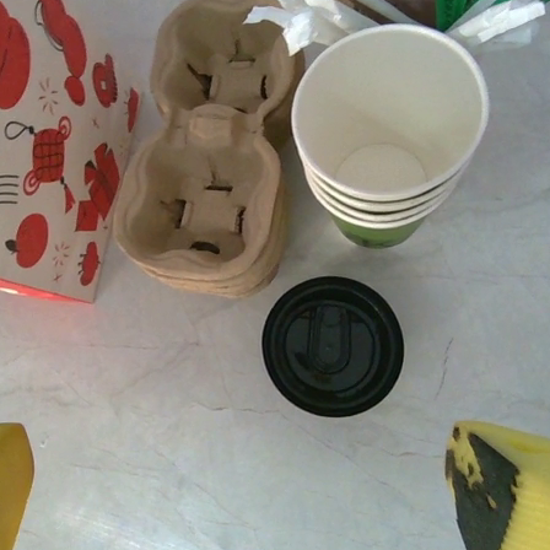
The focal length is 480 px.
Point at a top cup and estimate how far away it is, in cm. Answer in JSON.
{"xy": [392, 103], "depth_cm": 28.7}
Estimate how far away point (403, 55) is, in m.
0.247
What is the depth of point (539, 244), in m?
0.344
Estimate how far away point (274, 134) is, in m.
0.336
